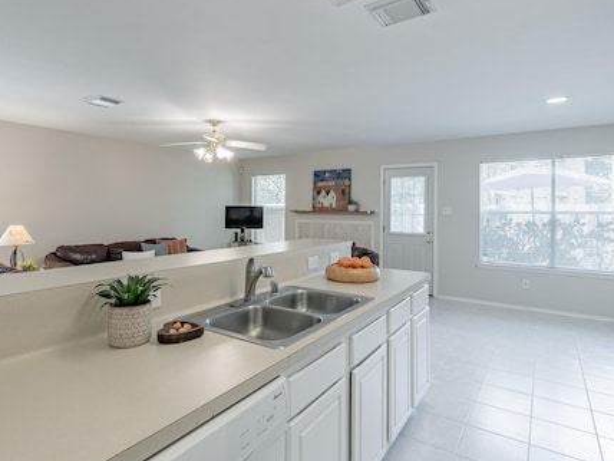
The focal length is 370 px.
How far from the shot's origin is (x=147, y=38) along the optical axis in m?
2.14

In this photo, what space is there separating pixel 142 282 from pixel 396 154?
522 centimetres

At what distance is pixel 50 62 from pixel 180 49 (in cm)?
101

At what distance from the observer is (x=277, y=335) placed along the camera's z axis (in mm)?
1854

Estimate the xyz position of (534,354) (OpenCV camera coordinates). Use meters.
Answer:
(2.11, 1.13, 3.57)

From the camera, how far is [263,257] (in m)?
2.12

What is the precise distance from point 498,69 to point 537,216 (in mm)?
2953

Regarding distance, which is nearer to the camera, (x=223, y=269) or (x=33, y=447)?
(x=33, y=447)

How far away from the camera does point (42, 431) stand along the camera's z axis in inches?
31.9

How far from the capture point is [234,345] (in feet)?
4.32

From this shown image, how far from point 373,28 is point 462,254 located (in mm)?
4143

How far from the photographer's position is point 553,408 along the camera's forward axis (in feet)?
8.72

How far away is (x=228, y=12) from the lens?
6.13 feet

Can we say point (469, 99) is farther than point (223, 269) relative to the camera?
Yes

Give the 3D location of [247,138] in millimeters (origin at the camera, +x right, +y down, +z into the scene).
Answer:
(-911, -1408, 5425)

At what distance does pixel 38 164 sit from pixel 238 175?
3.71 m

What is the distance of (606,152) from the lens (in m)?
4.43

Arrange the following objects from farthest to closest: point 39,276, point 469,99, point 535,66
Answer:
point 469,99 → point 535,66 → point 39,276

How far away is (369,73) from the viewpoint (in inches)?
108

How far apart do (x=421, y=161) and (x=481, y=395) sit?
3.71 meters

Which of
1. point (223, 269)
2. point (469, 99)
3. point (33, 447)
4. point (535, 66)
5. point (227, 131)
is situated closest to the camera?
point (33, 447)

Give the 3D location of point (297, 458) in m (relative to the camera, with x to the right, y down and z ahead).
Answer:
(-0.03, 0.76, 1.28)
